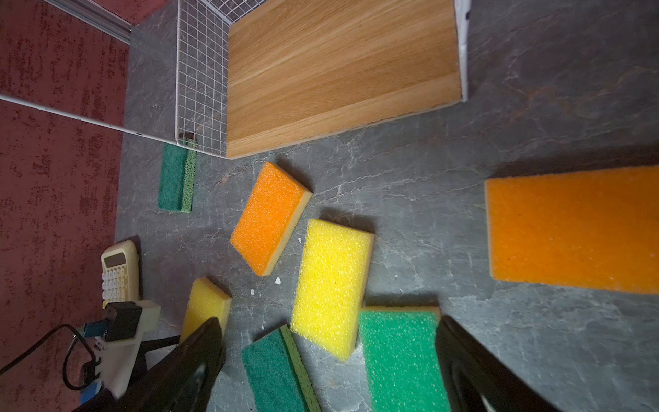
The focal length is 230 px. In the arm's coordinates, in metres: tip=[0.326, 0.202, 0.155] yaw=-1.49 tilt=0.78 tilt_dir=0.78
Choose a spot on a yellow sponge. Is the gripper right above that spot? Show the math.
Yellow sponge: pixel (335, 263)
Spot straight below the gripper: (405, 272)
Offset right in the picture ≈ -0.062 m
Offset up in the picture ≈ 0.006 m
Picture right, in the arm's axes = (cos(yaw), sin(yaw)) = (cos(-1.49), sin(-1.49)) = (0.081, -0.997)
Picture up, in the arm's axes = (-sin(yaw), cos(yaw)) = (0.997, 0.081)
Move = offset right × picture right + offset up × picture up = -0.062 × (0.081, -0.997) + 0.006 × (0.997, 0.081) = (0.001, 0.062) m
New position = tip + move = (0.326, 0.202) + (0.001, 0.062) = (0.327, 0.264) m
Distance to move = √(0.001² + 0.062²) = 0.062 m
Lined up (within 0.02 m)? 0.062 ≥ 0.02, so no
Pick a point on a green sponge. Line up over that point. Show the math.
Green sponge: pixel (278, 376)
Spot straight below the gripper: (405, 272)
Offset right in the picture ≈ -0.136 m
Offset up in the picture ≈ -0.115 m
Picture right, in the arm's axes = (cos(yaw), sin(yaw)) = (cos(-1.49), sin(-1.49)) = (0.081, -0.997)
Picture up, in the arm's axes = (-sin(yaw), cos(yaw)) = (0.997, 0.081)
Move = offset right × picture right + offset up × picture up = -0.136 × (0.081, -0.997) + (-0.115) × (0.997, 0.081) = (-0.126, 0.126) m
New position = tip + move = (0.326, 0.202) + (-0.126, 0.126) = (0.200, 0.328) m
Distance to move = √((-0.126)² + 0.126²) = 0.178 m
Lined up already (within 0.02 m)? 0.178 ≥ 0.02, so no
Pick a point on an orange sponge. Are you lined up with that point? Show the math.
Orange sponge: pixel (575, 225)
Spot straight below the gripper: (405, 272)
Offset right in the picture ≈ 0.110 m
Offset up in the picture ≈ 0.040 m
Picture right, in the arm's axes = (cos(yaw), sin(yaw)) = (cos(-1.49), sin(-1.49)) = (0.081, -0.997)
Picture up, in the arm's axes = (-sin(yaw), cos(yaw)) = (0.997, 0.081)
Move = offset right × picture right + offset up × picture up = 0.110 × (0.081, -0.997) + 0.040 × (0.997, 0.081) = (0.049, -0.106) m
New position = tip + move = (0.326, 0.202) + (0.049, -0.106) = (0.375, 0.096) m
Distance to move = √(0.049² + (-0.106)²) = 0.117 m
Lined up (within 0.02 m)? 0.117 ≥ 0.02, so no
